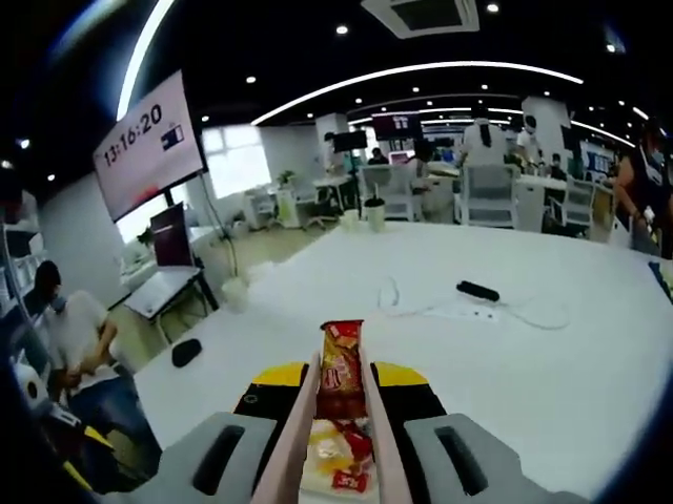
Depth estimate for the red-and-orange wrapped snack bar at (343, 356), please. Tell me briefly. I'd estimate 0.124 meters.
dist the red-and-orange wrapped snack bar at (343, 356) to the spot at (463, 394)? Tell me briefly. It's about 0.285 meters.
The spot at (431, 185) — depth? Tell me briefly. 2.322 meters from the camera.
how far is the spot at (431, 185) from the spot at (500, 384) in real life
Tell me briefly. Approximately 2.464 meters.
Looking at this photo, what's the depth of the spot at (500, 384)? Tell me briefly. Approximately 0.254 meters.
